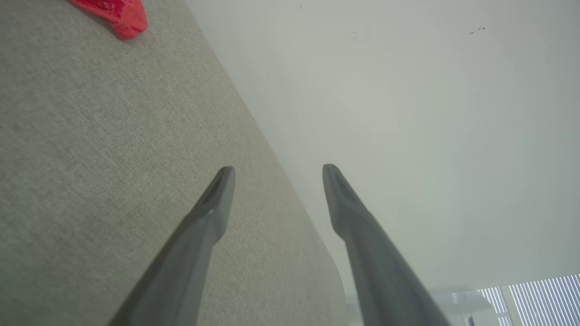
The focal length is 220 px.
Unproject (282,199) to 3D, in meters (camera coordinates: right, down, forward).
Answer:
(-0.011, 0.087, 0.433)

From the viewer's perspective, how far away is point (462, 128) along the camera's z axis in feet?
2.035

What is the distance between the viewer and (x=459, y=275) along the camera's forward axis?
98.8 cm

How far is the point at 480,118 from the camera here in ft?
1.974

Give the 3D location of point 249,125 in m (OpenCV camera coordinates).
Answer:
(-0.073, -0.056, 0.413)

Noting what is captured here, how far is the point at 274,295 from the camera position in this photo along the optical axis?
0.981 feet

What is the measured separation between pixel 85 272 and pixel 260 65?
543mm

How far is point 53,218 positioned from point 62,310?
0.173 feet

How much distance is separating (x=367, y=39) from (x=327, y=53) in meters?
0.097

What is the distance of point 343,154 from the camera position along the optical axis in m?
0.700

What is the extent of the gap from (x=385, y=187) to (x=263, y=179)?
0.535 meters

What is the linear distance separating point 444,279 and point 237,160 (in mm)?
1217

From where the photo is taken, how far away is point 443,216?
80.5 cm

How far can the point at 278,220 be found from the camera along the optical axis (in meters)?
0.384

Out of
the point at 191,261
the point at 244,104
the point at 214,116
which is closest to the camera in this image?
the point at 191,261

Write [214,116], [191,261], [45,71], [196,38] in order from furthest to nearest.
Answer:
[196,38]
[214,116]
[45,71]
[191,261]

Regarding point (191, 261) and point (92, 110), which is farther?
point (92, 110)

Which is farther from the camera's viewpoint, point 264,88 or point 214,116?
point 264,88

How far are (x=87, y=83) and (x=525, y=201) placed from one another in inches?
45.76

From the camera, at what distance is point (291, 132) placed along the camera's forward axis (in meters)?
0.671

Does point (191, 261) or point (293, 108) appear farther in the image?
point (293, 108)

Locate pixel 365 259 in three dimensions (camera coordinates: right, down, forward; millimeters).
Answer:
(22, 30, 64)

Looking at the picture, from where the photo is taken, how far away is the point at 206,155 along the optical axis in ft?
0.852
